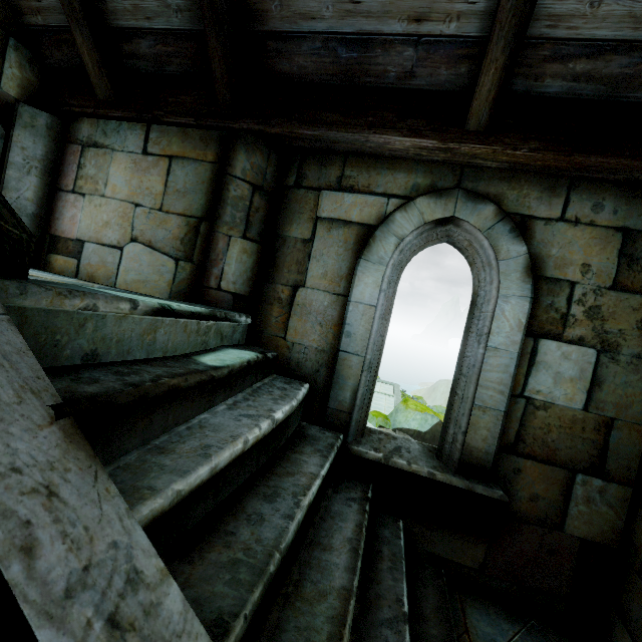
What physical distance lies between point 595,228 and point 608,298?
51cm

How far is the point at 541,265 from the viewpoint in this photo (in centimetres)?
238

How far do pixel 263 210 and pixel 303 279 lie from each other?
697 mm

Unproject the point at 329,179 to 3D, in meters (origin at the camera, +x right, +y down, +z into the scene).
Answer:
(0.07, -1.21, 2.74)

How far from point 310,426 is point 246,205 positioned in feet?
6.24

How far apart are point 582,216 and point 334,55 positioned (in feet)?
6.96

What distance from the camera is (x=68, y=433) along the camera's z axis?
853mm

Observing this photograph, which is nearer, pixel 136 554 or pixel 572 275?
pixel 136 554

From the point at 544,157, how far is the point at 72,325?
9.14 ft

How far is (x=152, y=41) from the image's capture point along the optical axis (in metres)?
2.55

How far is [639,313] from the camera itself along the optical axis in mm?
2244

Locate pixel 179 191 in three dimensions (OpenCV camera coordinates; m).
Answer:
(-1.22, -1.12, 2.76)

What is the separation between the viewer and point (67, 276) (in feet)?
9.62

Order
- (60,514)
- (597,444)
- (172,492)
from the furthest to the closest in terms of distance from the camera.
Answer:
(597,444)
(172,492)
(60,514)

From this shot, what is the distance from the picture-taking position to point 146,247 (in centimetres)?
281

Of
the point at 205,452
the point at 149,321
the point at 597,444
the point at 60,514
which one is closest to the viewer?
the point at 60,514

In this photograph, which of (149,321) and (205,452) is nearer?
(205,452)

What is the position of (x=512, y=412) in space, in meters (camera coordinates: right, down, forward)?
(1.43, 0.69, 2.40)

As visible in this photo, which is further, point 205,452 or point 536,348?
point 536,348

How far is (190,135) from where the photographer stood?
9.02 ft

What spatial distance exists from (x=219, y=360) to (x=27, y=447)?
3.72 feet

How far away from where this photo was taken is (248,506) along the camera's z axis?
1411 mm

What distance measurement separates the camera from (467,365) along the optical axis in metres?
2.53
